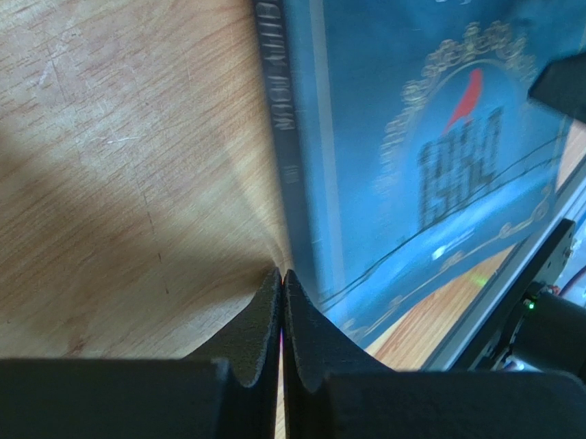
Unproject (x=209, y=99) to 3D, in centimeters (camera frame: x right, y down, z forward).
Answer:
(-2.1, -2.9, 10.8)

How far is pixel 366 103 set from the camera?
13.4cm

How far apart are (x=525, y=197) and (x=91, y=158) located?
218mm

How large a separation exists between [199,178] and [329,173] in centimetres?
4.1

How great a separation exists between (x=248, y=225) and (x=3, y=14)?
0.259ft

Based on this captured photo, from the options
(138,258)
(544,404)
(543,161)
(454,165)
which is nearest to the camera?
(544,404)

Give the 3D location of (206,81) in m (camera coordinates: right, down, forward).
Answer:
(-0.021, -0.033, 0.106)

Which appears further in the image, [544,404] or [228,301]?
[228,301]

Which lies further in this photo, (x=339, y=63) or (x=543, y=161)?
(x=543, y=161)

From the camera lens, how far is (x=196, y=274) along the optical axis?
126 mm

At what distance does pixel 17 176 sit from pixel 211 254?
0.181 ft

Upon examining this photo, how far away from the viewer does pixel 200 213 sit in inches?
4.69

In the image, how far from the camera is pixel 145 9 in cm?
9.0

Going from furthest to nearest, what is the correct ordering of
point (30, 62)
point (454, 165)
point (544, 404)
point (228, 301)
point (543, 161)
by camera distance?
point (543, 161), point (454, 165), point (228, 301), point (30, 62), point (544, 404)

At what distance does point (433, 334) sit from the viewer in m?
0.286

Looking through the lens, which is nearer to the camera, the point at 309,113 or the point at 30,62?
the point at 30,62

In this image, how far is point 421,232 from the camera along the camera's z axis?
18.3cm

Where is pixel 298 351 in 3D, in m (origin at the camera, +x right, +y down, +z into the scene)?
(0.001, 0.024, 0.082)

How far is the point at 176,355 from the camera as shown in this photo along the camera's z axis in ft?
0.435

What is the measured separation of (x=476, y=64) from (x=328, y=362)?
129mm

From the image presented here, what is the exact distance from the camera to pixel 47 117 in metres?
0.085

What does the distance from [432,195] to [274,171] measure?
0.243 feet

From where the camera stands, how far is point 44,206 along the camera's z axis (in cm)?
9.0
